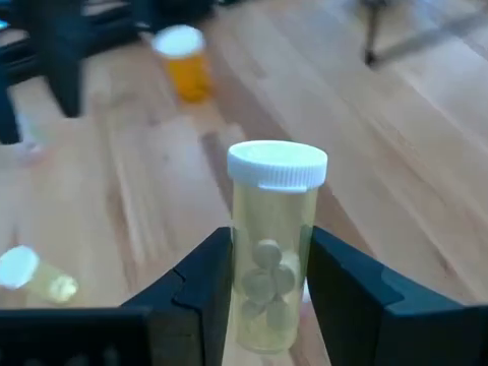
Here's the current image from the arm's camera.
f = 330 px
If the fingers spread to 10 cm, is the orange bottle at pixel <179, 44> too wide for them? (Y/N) N
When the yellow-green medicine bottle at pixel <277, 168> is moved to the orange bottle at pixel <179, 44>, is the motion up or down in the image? up
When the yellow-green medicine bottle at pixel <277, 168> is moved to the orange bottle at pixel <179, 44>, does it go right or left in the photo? left
